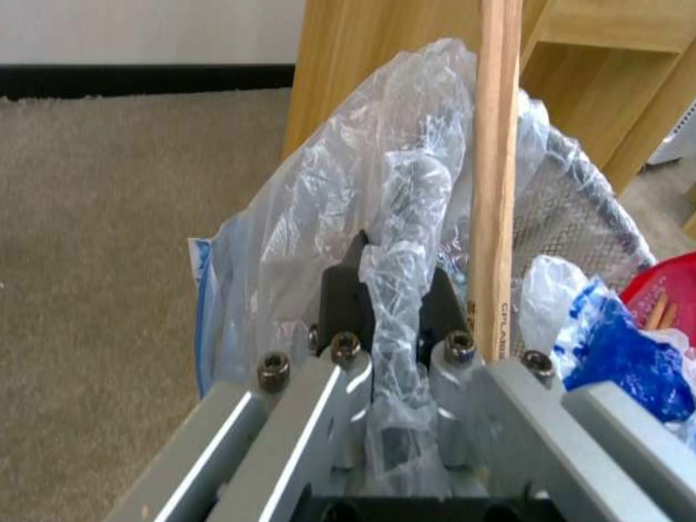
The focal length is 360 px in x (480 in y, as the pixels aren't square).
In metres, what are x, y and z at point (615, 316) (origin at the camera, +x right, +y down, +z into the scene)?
(0.103, 0.016, 0.138)

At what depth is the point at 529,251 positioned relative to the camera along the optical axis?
20.0 cm

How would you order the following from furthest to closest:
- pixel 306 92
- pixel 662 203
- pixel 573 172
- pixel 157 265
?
pixel 662 203
pixel 306 92
pixel 157 265
pixel 573 172

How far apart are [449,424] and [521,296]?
0.090 metres

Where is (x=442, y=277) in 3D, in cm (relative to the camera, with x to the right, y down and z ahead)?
(3.2, 0.4, 12.4)

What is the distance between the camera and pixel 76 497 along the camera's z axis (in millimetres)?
360

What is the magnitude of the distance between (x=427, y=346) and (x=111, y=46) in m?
0.801

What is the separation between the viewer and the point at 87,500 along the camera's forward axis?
36.0 cm

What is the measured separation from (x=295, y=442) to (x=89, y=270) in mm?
556

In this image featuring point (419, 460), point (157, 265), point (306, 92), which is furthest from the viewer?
point (306, 92)

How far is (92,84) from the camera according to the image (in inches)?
26.84

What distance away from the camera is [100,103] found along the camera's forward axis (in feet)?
2.285

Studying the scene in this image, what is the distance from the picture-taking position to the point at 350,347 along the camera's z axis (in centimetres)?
9.7

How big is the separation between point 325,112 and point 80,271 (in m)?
0.414

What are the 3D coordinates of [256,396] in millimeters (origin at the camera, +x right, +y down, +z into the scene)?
(-22, 24, 85)

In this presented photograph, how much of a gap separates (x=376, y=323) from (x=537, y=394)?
0.148 ft

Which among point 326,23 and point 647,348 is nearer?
point 647,348

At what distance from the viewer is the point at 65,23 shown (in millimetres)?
613

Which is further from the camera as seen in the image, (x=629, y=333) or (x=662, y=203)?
(x=662, y=203)

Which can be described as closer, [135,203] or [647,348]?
[647,348]

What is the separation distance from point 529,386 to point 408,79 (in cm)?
10.3

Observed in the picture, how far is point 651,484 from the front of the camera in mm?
64

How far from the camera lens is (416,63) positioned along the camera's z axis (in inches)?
5.78
